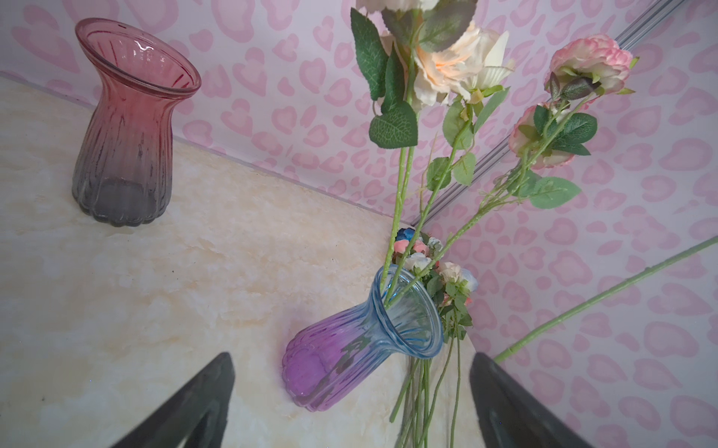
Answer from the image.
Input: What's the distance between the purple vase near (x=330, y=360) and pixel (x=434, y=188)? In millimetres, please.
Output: 231
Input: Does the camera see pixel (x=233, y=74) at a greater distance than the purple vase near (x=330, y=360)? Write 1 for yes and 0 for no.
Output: 1
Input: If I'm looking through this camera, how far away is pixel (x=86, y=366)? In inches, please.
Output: 10.0
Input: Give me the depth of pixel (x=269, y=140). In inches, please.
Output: 23.5
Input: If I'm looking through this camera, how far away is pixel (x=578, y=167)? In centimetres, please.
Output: 68.7
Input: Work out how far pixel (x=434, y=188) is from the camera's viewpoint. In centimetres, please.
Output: 28.1
